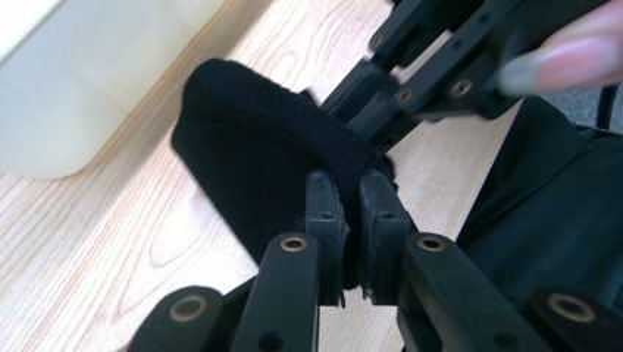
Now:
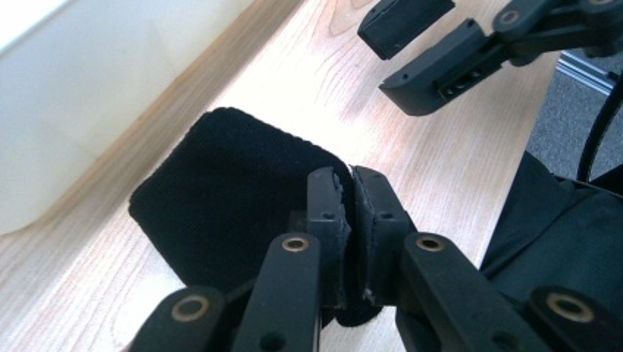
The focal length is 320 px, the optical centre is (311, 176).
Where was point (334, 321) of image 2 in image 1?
hidden
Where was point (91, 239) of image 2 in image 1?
[129, 182]
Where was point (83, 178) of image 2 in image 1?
[119, 131]
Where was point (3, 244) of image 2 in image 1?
[63, 186]
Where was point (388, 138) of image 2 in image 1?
hidden
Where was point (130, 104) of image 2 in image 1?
[152, 64]
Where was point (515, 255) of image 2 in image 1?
[522, 200]
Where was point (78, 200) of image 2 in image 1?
[116, 150]
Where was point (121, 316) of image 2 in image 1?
[156, 242]
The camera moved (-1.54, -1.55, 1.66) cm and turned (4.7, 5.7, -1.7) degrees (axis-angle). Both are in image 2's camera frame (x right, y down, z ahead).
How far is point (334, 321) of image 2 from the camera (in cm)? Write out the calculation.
Match in image 1: hidden, so can't triangulate
Depth by eye ≈ 14.5 cm
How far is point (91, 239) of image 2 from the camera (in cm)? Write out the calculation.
Match in image 1: (129, 182)
Lens distortion: small
With the camera's turn undone = (129, 182) rotated by (-4.7, -5.7, 1.7) degrees = (83, 203)
Disparity in y = 203 − 239 = -36 px
Pixels from centre = 203 − 176 = 27 px
Depth = (focal length × move down − pixels from centre × move ahead) ÷ disparity = (320 × (-1.55) − 27 × 1.66) ÷ (-36) = (-496 − 44.82) ÷ (-36) = -540.82 ÷ (-36) = 15.0 cm
